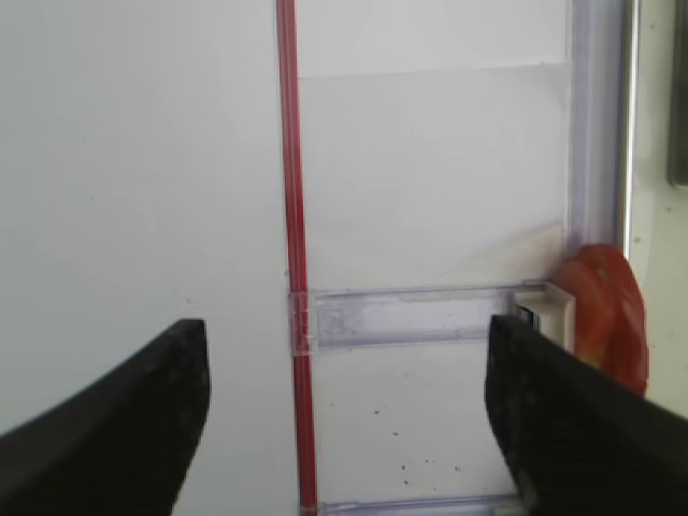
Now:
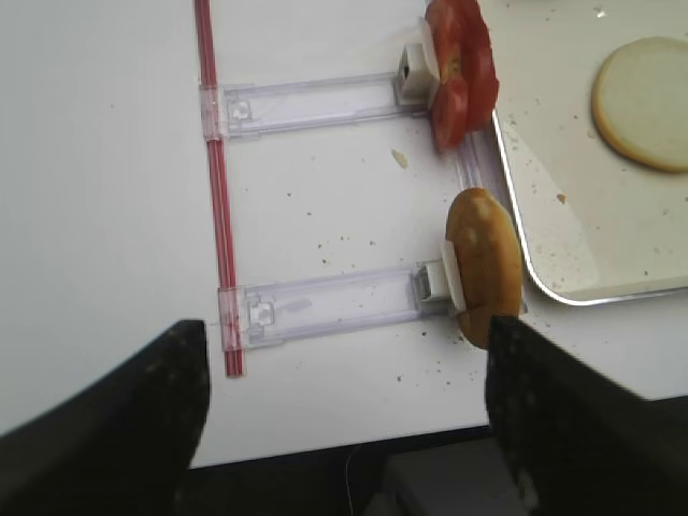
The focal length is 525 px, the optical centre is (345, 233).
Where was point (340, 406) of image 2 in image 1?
out of view
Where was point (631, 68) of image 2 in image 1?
out of view
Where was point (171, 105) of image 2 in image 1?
[254, 307]
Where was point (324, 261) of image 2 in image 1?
[405, 482]
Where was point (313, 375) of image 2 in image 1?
out of view
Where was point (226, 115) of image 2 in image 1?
[315, 325]
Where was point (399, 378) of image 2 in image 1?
out of view
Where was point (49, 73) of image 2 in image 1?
[114, 259]
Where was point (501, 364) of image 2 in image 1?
on the gripper
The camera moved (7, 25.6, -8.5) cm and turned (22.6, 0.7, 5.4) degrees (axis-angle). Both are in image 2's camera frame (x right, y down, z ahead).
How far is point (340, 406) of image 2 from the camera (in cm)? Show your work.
Match in image 1: out of view, so can't triangulate
Depth ≈ 31.8 cm
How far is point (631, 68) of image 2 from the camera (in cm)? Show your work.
Match in image 1: out of view, so can't triangulate
Depth ≈ 36.7 cm
